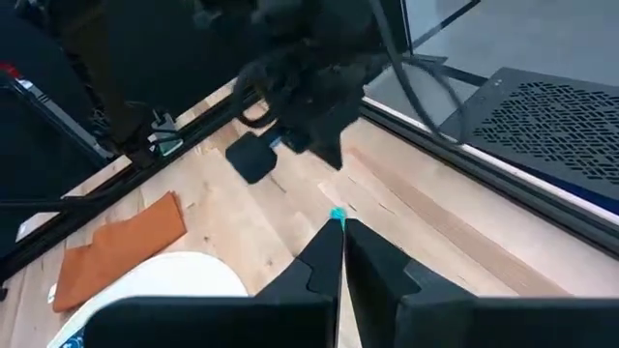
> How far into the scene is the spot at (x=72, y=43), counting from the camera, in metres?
Approx. 0.376 m
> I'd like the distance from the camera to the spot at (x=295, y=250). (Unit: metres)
Approx. 0.409 m
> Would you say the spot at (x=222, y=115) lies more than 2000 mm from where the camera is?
No
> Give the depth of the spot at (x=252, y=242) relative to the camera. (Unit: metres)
Approx. 0.445 m
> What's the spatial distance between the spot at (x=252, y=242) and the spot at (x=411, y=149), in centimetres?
Approx. 26.2 cm
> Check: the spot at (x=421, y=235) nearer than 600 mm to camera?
Yes
